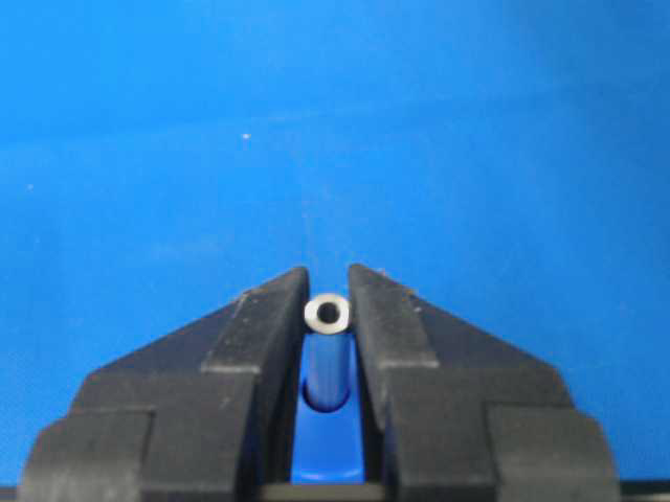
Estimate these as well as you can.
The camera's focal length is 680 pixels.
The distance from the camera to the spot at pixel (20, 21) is thirty-three centimetres.
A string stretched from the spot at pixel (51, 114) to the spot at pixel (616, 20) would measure twenty-eight centimetres.
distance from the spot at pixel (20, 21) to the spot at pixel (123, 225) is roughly fourteen centimetres
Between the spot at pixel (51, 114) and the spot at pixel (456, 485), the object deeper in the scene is the spot at pixel (51, 114).
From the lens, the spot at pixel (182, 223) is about twenty-seven centimetres away.
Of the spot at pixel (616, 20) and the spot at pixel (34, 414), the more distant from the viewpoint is the spot at pixel (616, 20).
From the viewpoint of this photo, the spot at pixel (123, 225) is twenty-six centimetres away.
